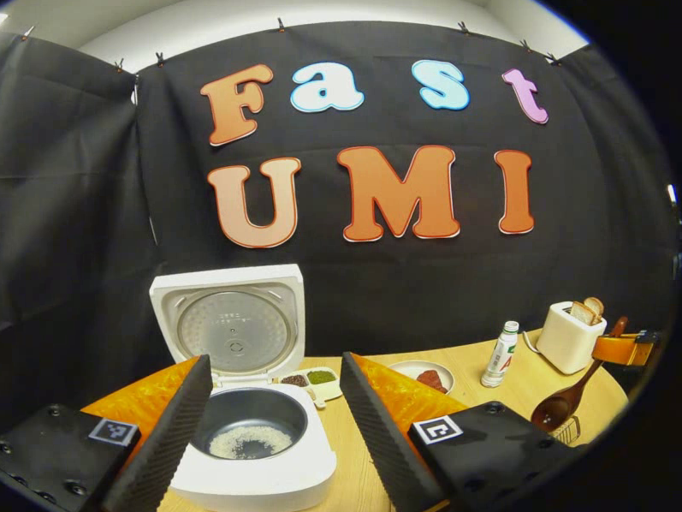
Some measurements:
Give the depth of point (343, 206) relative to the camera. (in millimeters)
829 millimeters
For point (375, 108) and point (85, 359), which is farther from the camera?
point (375, 108)
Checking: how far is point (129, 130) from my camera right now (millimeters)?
757 millimeters
